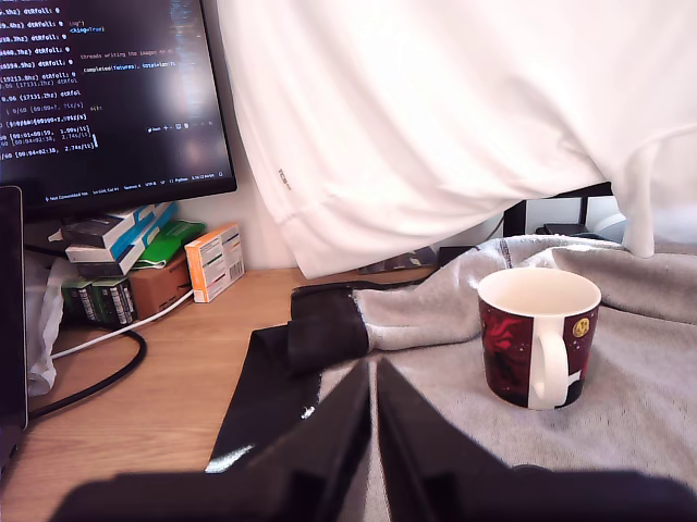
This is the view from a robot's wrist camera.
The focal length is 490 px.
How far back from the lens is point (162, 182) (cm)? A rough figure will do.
56 cm
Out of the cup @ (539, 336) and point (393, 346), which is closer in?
the cup @ (539, 336)
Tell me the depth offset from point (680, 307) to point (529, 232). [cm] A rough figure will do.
11 cm
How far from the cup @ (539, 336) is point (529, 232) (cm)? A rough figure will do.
26 cm
